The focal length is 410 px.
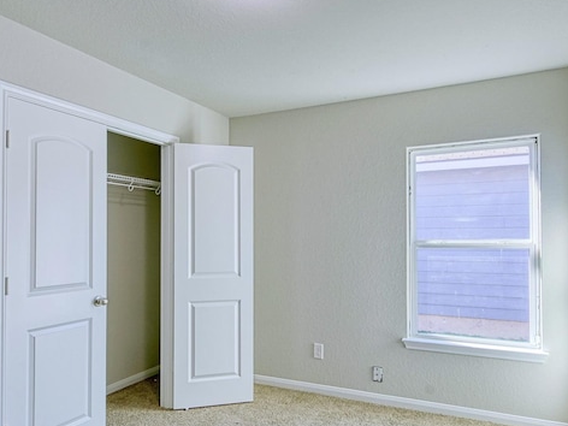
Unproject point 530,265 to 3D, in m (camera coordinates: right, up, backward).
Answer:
(1.75, -0.37, -2.81)

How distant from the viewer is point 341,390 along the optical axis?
3358mm

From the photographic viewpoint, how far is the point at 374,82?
120 inches

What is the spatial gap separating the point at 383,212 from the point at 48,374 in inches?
99.5

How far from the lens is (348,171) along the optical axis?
11.3 feet

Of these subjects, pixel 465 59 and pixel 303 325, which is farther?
pixel 303 325

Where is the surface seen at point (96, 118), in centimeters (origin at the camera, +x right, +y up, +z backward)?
(-120, 61, -271)

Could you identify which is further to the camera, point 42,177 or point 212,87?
point 212,87

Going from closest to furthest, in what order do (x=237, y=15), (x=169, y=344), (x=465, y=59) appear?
(x=237, y=15) < (x=465, y=59) < (x=169, y=344)

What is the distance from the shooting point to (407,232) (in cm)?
320

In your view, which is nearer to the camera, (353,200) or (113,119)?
(113,119)

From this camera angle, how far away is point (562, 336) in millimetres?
2653

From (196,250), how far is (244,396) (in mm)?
1242

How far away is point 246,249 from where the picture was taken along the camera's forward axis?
3.37 meters

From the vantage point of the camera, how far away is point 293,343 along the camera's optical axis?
3609 mm

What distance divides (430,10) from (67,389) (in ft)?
9.64

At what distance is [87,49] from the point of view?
2.59 meters

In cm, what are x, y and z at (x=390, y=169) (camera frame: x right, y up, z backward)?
(87, 35, -328)

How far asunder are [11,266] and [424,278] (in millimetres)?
2727

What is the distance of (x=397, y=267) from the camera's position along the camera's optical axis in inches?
126

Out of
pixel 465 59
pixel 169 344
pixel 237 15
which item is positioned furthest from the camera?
pixel 169 344

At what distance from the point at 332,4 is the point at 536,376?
271cm

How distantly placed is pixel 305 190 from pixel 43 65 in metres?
2.08
